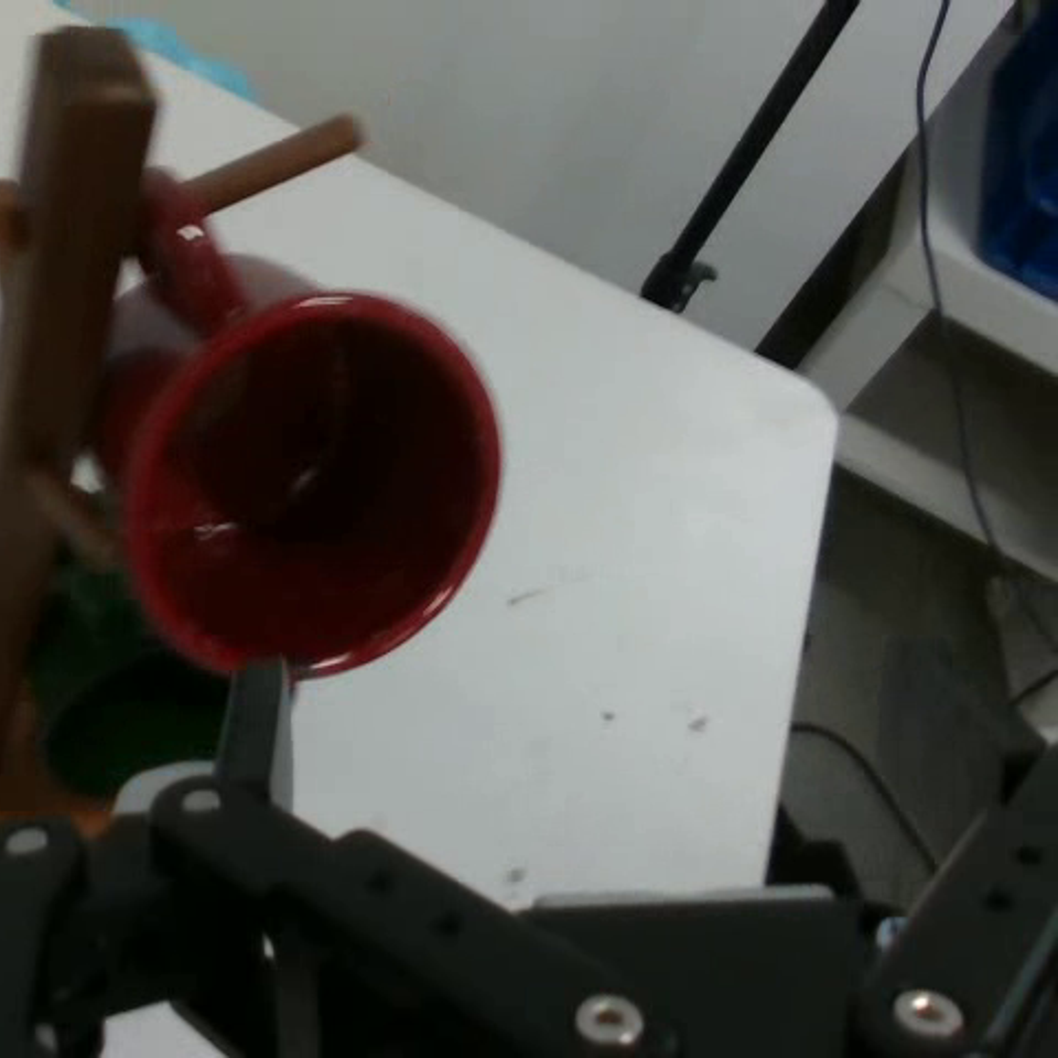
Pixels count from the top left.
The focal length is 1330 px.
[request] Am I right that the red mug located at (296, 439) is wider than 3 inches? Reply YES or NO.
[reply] YES.
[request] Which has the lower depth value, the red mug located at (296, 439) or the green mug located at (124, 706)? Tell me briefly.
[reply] It's the red mug.
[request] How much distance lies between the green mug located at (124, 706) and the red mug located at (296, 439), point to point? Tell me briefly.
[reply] 4.8 inches or so.
